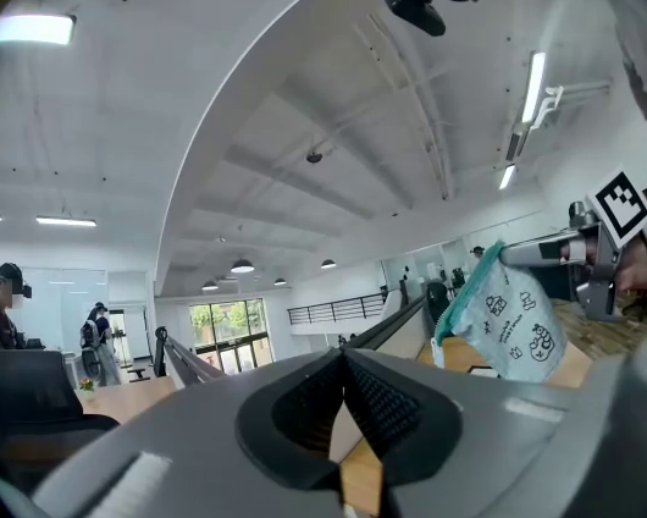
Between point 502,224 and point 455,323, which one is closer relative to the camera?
point 455,323

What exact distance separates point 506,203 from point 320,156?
225.97 inches

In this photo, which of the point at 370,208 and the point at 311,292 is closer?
the point at 370,208

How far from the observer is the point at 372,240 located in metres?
6.46

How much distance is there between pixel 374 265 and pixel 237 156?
539.0cm

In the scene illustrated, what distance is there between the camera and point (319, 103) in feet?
6.96

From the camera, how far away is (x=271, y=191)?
159.61 inches

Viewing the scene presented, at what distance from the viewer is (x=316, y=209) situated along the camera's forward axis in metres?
5.31

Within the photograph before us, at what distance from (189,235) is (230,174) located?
2.54 m

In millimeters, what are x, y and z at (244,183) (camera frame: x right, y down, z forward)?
(-1664, -1563, 3616)

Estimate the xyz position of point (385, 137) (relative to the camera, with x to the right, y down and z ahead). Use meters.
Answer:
(1.054, -2.191, 2.832)

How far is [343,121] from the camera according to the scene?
2473 mm

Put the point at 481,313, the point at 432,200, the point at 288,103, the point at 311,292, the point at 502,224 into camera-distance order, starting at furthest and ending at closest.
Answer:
the point at 311,292 → the point at 432,200 → the point at 502,224 → the point at 288,103 → the point at 481,313

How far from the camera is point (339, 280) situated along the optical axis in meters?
7.28

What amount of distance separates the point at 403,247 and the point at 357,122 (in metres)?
4.36

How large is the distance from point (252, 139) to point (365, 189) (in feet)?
10.10

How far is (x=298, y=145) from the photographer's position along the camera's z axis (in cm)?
293.4

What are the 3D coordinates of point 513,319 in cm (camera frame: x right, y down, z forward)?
(23.4, 7.6, 15.3)

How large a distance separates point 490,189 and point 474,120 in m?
3.28

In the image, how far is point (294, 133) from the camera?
104.52 inches

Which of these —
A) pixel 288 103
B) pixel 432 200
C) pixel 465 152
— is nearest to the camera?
pixel 288 103

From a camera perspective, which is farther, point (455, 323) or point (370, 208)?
point (370, 208)

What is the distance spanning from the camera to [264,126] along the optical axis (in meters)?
2.42
